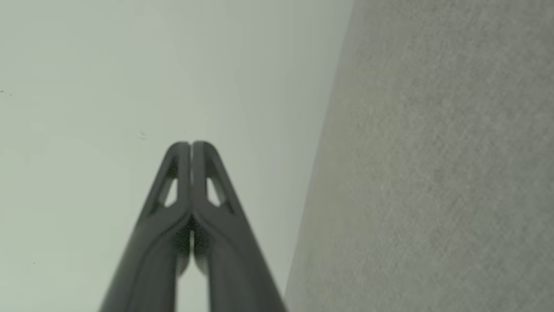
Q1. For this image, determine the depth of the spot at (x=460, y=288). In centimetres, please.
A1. About 22.7 centimetres

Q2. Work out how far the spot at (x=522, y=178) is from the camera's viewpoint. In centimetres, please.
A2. About 18.9 centimetres

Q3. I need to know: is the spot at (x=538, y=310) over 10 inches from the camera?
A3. No

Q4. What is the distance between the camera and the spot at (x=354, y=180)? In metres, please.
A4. About 0.349 metres

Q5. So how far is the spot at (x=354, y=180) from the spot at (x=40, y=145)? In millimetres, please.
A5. About 487 millimetres

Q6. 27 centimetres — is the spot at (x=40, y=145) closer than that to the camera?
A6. No

